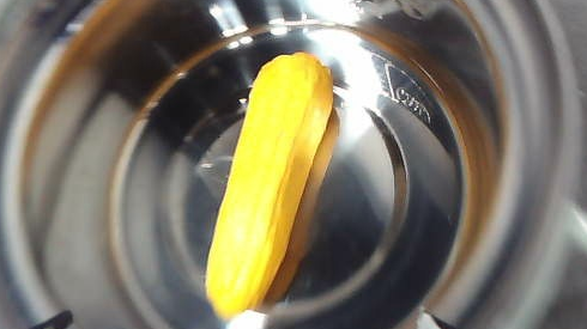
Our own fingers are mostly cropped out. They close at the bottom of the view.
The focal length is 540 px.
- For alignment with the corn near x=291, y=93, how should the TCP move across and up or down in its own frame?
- The in-plane displacement from the gripper axis to the corn near x=291, y=93 amounts to 0.022 m to the right and 0.036 m up.
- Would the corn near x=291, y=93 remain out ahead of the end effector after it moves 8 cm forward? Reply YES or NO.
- YES
